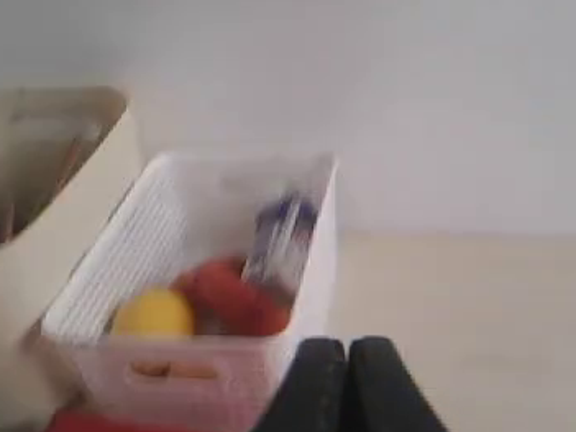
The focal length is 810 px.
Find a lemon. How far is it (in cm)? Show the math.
Pixel: (156, 314)
Endpoints: (115, 314), (192, 314)
Apparent size = 192 - 115 = 77 px
Actual size ~ 4.9 cm
Distance = focal length * actual size / apparent size = 810 * 4.9 / 77 = 51.5 cm
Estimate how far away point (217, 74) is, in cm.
60.5
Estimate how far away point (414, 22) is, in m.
0.557
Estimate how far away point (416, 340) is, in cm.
54.0
